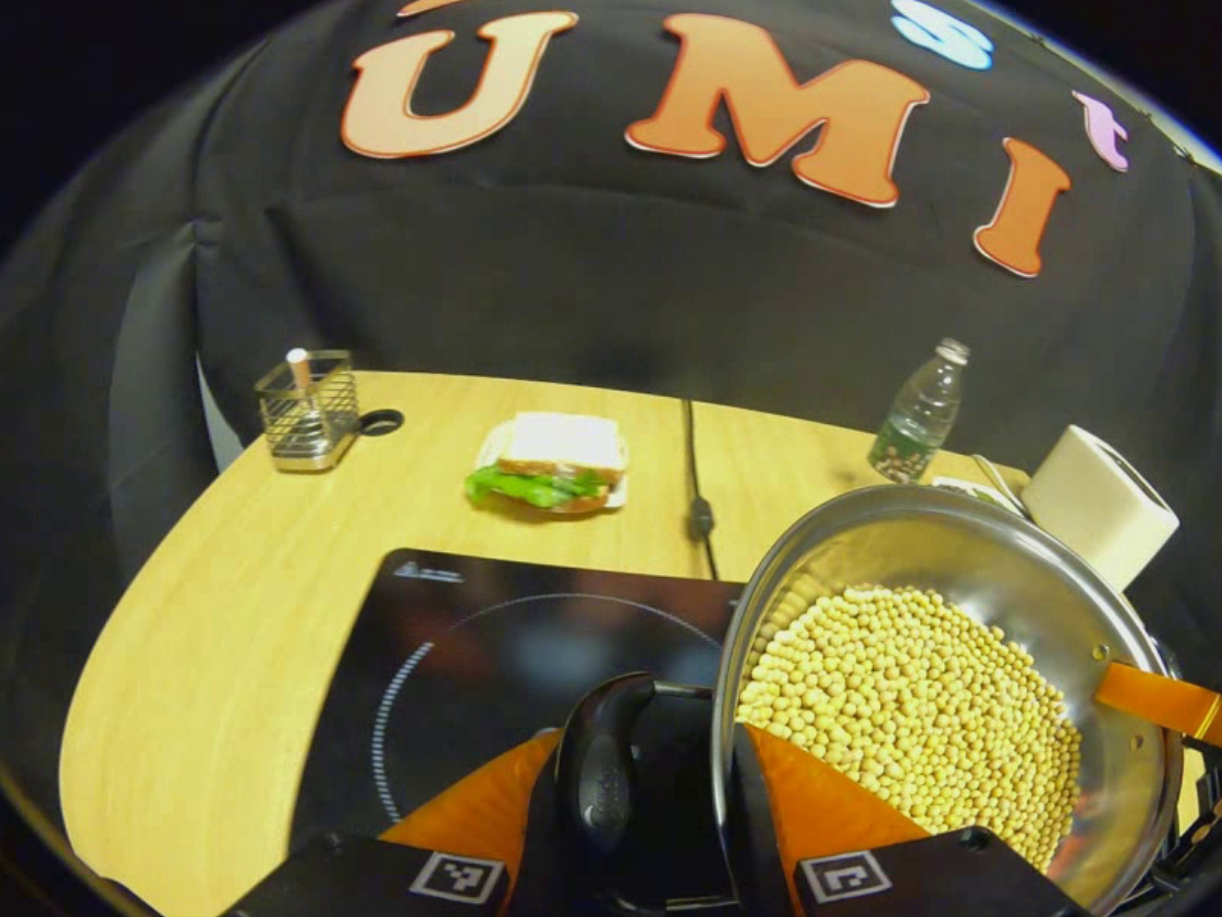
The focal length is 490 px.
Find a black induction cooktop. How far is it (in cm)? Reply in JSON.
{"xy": [490, 637], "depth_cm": 25.0}
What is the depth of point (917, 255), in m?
0.515
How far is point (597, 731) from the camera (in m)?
0.118
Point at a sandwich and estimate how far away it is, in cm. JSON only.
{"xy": [559, 464], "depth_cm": 38.8}
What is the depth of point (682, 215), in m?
0.490
